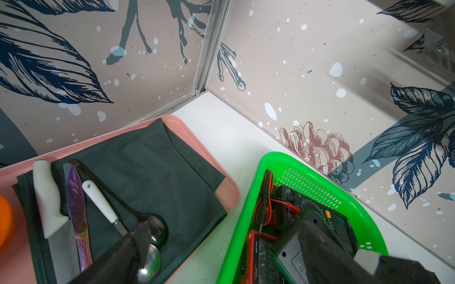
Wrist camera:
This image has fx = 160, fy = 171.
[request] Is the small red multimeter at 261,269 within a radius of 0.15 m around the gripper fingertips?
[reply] no
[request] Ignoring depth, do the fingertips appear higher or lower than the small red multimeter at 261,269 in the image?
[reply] higher
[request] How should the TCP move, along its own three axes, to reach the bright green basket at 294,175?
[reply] 0.154 m right, 0.138 m down, 0.218 m forward
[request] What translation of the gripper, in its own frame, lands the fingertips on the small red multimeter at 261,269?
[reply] 0.054 m right, 0.179 m down, 0.066 m forward
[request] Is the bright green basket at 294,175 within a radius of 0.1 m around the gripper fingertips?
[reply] no
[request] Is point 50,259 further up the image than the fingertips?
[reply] no
